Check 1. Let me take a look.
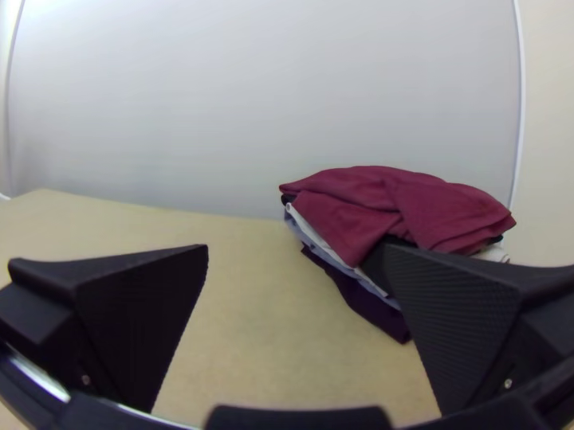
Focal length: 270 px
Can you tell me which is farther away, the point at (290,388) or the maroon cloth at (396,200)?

maroon cloth at (396,200)

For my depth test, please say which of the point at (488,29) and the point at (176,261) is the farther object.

point at (488,29)

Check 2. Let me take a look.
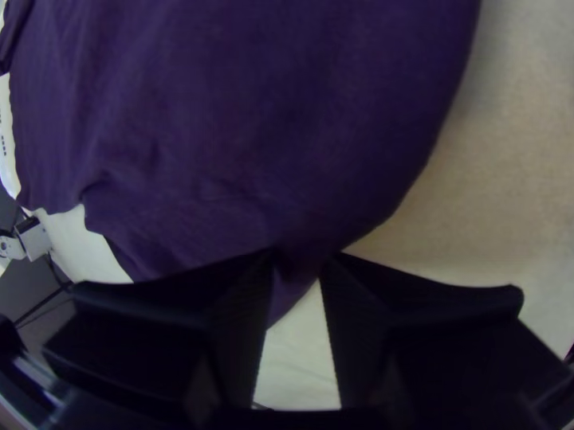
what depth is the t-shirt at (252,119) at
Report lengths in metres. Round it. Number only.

0.09

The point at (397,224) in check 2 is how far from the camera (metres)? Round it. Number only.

0.10

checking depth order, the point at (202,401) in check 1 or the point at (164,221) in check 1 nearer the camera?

point at (202,401) in check 1

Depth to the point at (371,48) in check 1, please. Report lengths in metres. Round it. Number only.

0.51

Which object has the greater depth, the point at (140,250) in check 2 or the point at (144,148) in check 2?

point at (140,250) in check 2

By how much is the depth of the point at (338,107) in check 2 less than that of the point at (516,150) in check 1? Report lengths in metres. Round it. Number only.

0.46

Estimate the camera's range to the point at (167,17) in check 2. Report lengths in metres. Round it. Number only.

0.08

